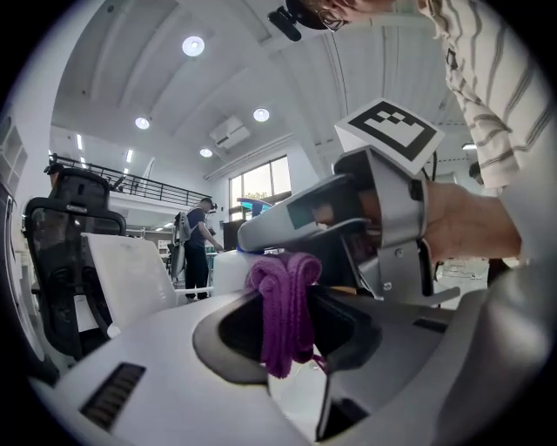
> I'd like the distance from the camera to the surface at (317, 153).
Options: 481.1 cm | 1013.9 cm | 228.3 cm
228.3 cm
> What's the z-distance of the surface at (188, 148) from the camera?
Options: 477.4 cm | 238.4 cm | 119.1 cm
477.4 cm
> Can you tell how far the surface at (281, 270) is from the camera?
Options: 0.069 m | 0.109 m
0.069 m
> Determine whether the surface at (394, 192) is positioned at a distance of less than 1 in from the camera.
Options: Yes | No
No
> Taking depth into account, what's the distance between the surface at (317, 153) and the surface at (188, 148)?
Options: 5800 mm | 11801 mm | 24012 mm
5800 mm
